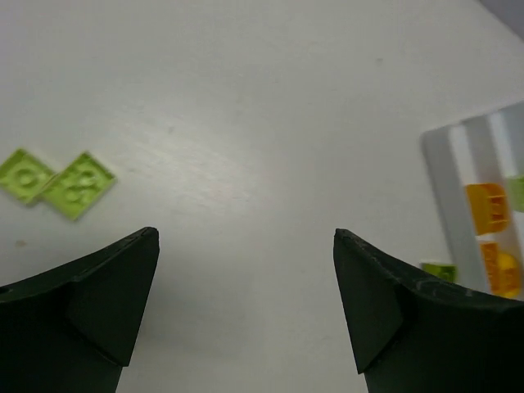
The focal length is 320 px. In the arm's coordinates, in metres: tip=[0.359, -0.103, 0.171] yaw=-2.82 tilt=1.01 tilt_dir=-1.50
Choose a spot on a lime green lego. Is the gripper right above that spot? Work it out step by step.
Lime green lego: pixel (84, 180)
Spot straight below the gripper: (186, 230)
Error right in the image ≈ -0.085 m
Error up in the image ≈ 0.040 m
Image right, in the arm's axes = (cos(yaw), sin(yaw)) = (cos(-2.82), sin(-2.82)) = (-0.949, -0.316)
Image up, in the arm's axes = (-sin(yaw), cos(yaw)) = (0.316, -0.949)
Move = error right · image right + error up · image up = -0.085 · (-0.949, -0.316) + 0.040 · (0.316, -0.949) = (0.093, -0.011) m
Target = tip + move = (0.359, -0.103) + (0.093, -0.011) = (0.452, -0.114) m
Distance to move = √(0.093² + (-0.011)²) = 0.094 m
Lined up (within 0.02 m)? 0.094 ≥ 0.02, so no
